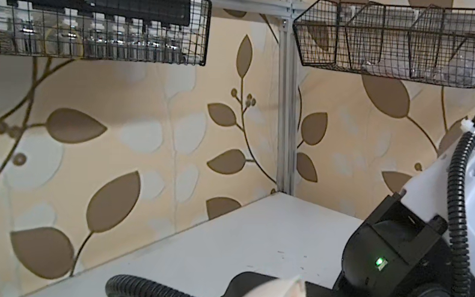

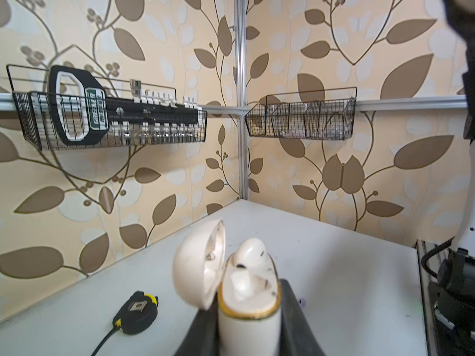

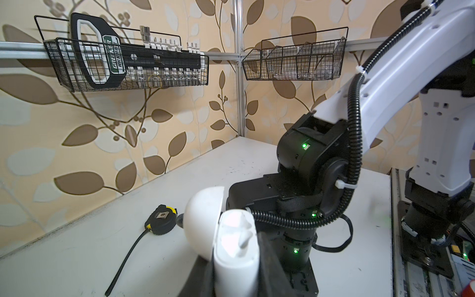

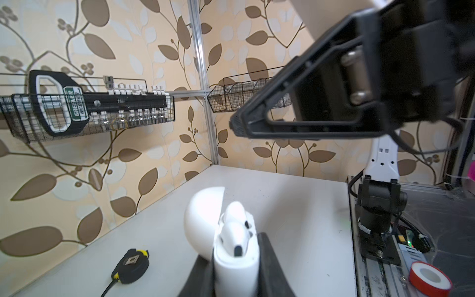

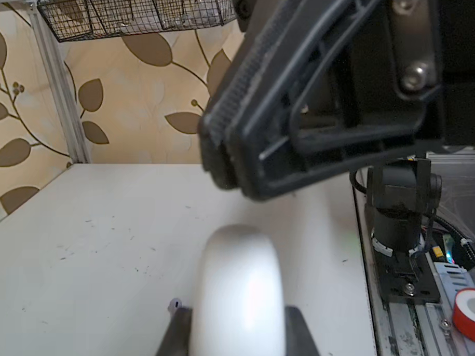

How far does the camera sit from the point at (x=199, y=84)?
Looks like 0.820m.
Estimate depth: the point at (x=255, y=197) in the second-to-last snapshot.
0.655m or so.
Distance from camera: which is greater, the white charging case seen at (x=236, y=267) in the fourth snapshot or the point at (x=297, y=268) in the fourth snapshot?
The point at (x=297, y=268) in the fourth snapshot is the farther one.
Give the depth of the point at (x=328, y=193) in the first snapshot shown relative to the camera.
Approximately 1.004m.
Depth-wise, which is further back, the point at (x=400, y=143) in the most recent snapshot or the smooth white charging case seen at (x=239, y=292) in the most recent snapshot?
Farther: the point at (x=400, y=143) in the most recent snapshot
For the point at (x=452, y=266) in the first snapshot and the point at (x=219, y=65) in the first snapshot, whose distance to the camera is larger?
The point at (x=219, y=65) in the first snapshot, I'd say.
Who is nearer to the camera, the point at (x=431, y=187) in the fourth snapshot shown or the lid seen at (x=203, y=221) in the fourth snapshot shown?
The lid seen at (x=203, y=221) in the fourth snapshot shown sits closer.
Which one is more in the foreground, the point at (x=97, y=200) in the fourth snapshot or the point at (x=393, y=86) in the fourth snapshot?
The point at (x=393, y=86) in the fourth snapshot is closer.
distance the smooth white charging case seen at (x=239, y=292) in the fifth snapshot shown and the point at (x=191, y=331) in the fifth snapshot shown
It's about 0.013m.
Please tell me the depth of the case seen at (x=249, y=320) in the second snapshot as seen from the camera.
It's 0.062m away.
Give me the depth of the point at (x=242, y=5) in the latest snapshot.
Looks like 0.134m.
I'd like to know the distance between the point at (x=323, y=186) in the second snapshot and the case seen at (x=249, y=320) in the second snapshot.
The distance is about 0.810m.
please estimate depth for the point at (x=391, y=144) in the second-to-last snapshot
I'd say 0.374m.
